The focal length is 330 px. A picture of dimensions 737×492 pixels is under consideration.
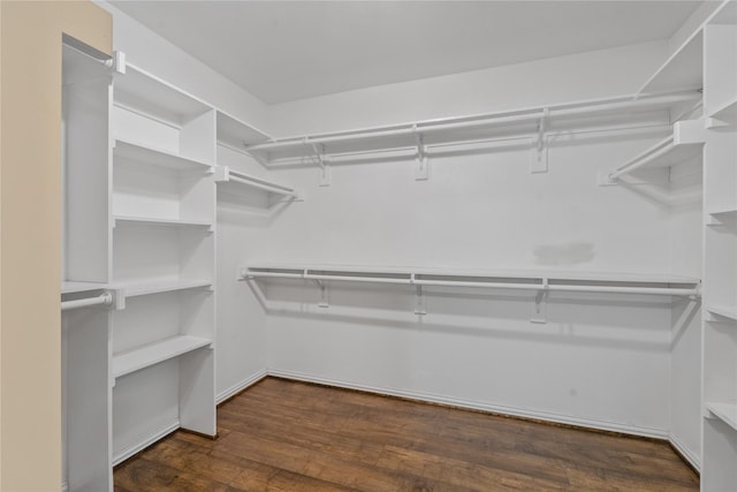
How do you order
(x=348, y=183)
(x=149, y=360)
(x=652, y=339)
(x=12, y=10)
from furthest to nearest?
(x=348, y=183) → (x=652, y=339) → (x=149, y=360) → (x=12, y=10)

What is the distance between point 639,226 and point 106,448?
317cm

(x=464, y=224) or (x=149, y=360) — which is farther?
(x=464, y=224)

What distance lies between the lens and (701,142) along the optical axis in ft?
4.73

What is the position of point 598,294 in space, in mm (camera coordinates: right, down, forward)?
(1539, 324, 2193)

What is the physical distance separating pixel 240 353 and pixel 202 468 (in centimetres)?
100

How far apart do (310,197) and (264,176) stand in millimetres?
504

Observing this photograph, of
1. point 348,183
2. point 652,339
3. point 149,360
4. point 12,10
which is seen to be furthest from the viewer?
point 348,183

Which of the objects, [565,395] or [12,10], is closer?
[12,10]

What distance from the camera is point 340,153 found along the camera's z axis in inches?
112

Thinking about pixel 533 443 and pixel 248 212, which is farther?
pixel 248 212

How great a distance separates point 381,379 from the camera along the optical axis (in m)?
2.73

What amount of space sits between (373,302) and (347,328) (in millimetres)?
345

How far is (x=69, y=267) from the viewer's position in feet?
4.50

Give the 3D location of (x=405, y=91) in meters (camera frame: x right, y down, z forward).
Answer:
(0.31, -1.26, 2.67)

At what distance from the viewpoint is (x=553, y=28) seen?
6.61ft

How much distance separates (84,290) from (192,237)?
3.28 ft

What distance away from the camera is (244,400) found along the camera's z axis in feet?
8.59

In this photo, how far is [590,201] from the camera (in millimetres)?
2232

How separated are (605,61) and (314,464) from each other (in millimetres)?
3157

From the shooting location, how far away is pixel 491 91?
97.0 inches

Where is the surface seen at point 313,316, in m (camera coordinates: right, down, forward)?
(-0.49, 0.63, 2.94)

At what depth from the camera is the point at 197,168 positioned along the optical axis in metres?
2.17
